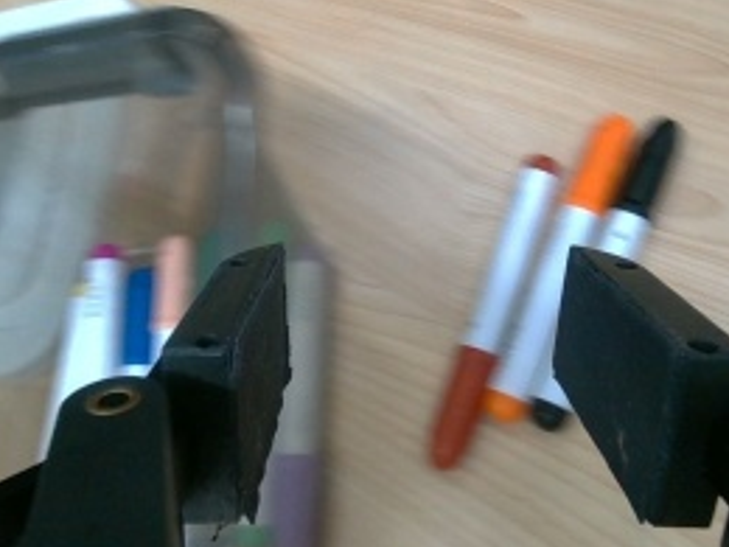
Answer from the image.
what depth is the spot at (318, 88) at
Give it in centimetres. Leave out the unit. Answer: 31.8
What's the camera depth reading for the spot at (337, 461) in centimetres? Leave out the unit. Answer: 25.2
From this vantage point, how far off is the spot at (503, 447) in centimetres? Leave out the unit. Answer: 23.7
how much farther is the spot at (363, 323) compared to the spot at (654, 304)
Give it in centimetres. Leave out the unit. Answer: 18.6
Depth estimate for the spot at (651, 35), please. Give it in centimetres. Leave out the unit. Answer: 27.7
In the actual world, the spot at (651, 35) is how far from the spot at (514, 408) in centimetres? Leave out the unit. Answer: 18.3
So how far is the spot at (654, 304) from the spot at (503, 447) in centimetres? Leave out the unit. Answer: 16.8
